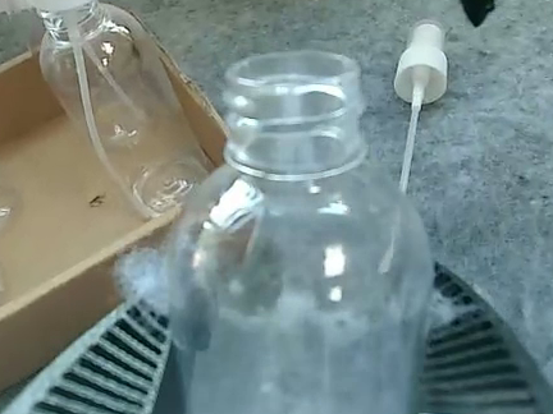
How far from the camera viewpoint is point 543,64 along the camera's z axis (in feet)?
0.895

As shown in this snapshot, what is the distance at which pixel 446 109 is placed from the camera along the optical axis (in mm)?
268

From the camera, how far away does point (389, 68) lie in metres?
0.292

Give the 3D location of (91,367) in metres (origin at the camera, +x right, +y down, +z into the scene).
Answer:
(-0.031, 0.027, 0.097)

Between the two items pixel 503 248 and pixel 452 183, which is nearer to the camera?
pixel 503 248

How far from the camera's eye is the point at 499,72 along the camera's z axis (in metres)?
0.275

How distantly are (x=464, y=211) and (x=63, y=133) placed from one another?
20.6 centimetres

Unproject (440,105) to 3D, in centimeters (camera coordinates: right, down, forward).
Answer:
(7.5, -4.7, 27.0)

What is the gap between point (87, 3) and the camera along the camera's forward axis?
182 millimetres

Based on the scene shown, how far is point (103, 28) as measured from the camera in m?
0.192

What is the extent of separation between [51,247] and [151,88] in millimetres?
96

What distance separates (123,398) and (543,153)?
0.678 feet

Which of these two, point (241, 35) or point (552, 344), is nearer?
point (552, 344)

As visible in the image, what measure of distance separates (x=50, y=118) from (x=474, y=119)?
0.218 m

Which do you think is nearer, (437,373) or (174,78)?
(437,373)

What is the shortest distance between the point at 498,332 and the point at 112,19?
0.159 m

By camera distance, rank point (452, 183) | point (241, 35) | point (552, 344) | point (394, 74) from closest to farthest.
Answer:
point (552, 344) → point (452, 183) → point (394, 74) → point (241, 35)

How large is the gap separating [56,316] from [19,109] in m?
0.141

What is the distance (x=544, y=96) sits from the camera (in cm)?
26.1

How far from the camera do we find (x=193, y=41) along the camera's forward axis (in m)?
0.338

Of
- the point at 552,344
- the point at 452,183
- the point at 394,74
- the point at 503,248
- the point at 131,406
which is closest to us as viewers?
the point at 131,406

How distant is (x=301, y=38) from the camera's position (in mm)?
320

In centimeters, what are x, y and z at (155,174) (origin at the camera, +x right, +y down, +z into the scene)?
(-5.5, -1.5, 25.9)
